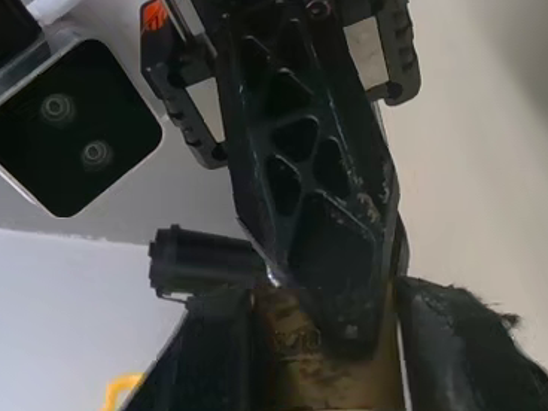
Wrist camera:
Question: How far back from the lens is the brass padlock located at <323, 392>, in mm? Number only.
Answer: 83

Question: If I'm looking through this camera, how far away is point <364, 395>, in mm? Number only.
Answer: 82

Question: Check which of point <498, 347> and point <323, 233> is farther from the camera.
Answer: point <323, 233>

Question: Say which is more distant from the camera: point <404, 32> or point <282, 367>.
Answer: point <404, 32>

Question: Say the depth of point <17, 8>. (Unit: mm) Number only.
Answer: 139

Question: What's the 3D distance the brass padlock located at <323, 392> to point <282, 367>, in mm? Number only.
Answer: 7

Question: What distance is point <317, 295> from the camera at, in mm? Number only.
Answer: 88

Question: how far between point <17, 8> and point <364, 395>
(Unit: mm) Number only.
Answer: 117

